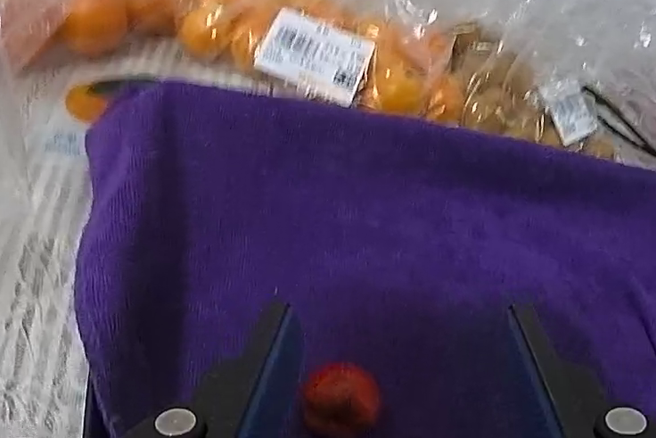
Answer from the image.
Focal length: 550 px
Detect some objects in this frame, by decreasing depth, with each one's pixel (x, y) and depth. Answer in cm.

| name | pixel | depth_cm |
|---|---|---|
| orange fruit | [446, 102] | 30.8 |
| orange fruit | [394, 88] | 28.6 |
| orange fruit | [250, 30] | 28.1 |
| orange fruit | [203, 31] | 27.7 |

